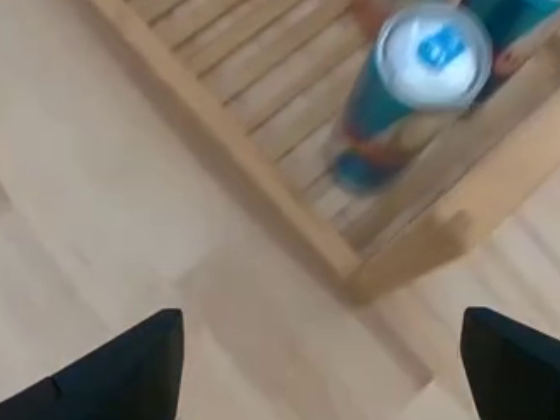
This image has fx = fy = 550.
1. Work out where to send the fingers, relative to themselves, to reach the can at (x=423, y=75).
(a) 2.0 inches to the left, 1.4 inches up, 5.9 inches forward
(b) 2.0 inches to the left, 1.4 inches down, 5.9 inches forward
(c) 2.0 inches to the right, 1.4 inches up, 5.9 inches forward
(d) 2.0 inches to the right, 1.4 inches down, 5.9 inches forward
c
